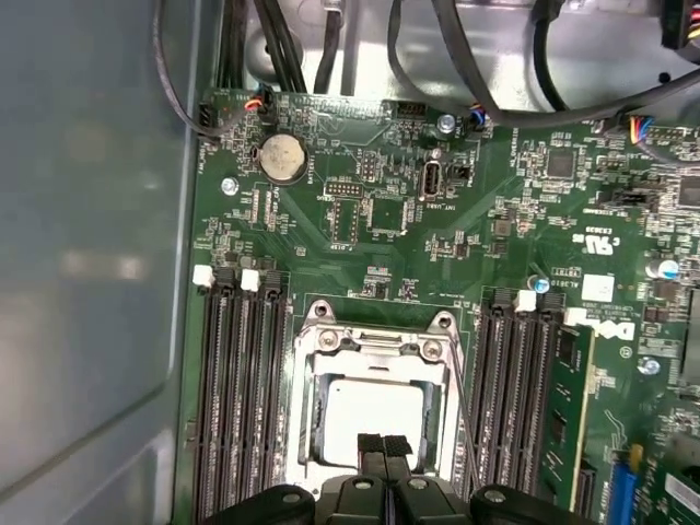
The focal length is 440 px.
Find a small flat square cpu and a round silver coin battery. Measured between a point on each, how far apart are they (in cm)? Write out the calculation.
Small flat square cpu: at (372, 410), depth ≈ 19.0 cm
Round silver coin battery: at (281, 158), depth ≈ 18.9 cm
Gap in the image plane ≈ 11.7 cm
Depth gap = 19.0 - 18.9 = 0.1 cm
Total distance = sqrt(gap in the image plane^2 + depth gap^2) = sqrt(11.7^2 + 0.1^2) = 11.7 cm
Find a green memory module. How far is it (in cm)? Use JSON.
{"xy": [568, 406], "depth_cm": 17.2}
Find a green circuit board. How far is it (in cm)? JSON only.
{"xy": [360, 218], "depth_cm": 19.5}
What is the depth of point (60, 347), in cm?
12.2
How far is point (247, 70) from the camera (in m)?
0.21
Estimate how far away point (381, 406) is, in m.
0.19
